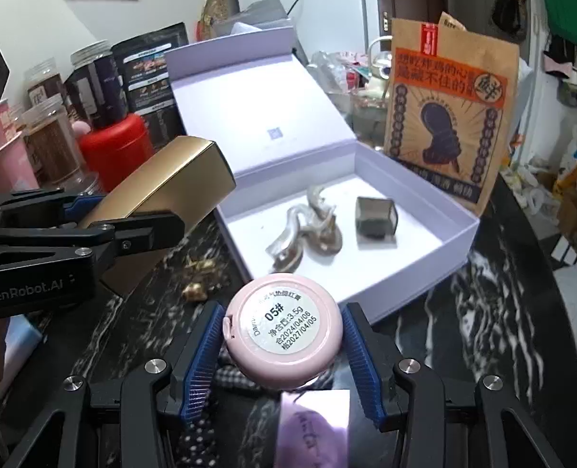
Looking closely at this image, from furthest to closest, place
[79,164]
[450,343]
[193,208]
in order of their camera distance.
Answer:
[79,164], [450,343], [193,208]

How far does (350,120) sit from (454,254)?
298 mm

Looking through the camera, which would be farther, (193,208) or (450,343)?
(450,343)

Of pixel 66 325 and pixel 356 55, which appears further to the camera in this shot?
pixel 356 55

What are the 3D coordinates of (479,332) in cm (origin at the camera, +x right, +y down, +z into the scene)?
(17.7, 9.1, 21.9)

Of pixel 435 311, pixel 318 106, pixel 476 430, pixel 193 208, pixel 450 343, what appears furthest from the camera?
pixel 318 106

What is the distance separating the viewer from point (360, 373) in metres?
0.09

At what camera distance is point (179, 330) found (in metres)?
0.26

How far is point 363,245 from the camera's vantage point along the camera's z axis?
1.042ft

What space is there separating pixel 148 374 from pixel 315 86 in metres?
0.46

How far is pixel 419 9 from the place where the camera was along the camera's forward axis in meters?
2.53

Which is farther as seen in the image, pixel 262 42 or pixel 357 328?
pixel 262 42

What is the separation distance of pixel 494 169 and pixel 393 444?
11.93 inches

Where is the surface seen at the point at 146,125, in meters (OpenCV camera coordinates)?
(-0.231, -0.177, 0.417)

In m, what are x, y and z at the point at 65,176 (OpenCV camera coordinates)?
(-0.270, -0.070, 0.276)

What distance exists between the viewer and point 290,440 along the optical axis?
0.17 metres

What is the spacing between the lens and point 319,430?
0.555ft

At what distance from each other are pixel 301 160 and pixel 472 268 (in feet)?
0.82

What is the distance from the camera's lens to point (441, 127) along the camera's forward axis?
29.7cm

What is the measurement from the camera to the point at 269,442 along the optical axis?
17.7cm

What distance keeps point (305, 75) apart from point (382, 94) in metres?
0.14

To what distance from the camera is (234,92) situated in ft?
1.31

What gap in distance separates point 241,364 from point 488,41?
0.34 meters
